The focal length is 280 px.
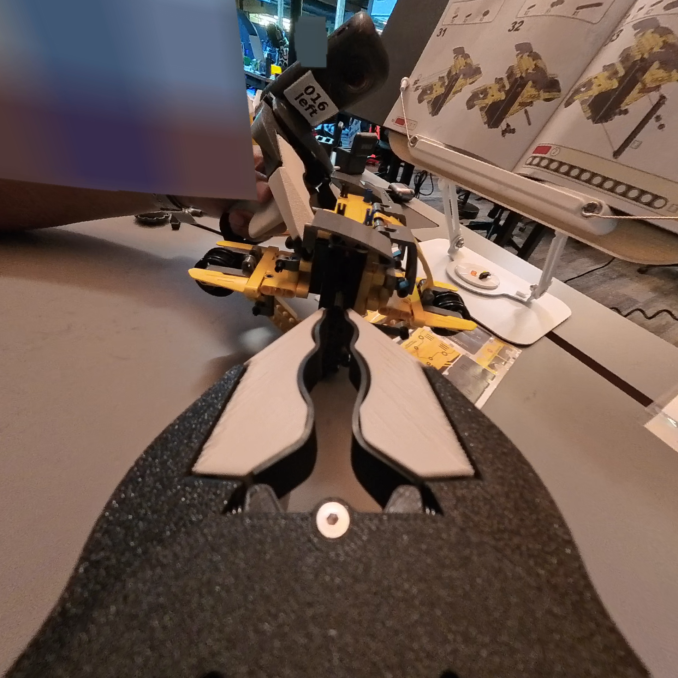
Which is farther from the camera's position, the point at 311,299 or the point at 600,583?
the point at 311,299

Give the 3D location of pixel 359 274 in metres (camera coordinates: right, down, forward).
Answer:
(0.011, -0.035, 0.156)

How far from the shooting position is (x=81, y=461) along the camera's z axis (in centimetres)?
16.0

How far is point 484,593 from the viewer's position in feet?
0.143

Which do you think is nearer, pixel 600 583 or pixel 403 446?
pixel 403 446

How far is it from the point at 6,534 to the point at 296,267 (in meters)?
0.194

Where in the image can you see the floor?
(605, 279)

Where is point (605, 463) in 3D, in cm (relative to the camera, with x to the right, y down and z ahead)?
(20.5, 9.6, 21.9)

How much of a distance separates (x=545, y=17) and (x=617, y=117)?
0.113 m

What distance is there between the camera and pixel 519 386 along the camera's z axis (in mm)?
266

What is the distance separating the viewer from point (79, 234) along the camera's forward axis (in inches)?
12.65

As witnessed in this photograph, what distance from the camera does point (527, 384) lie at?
26.9 cm

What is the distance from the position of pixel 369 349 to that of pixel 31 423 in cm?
21.1

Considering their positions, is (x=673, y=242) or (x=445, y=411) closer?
(x=445, y=411)

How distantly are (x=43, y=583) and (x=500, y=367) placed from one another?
337mm

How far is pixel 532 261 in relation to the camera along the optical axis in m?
2.337

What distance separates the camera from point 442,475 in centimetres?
6.4

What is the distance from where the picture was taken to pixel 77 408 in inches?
7.13
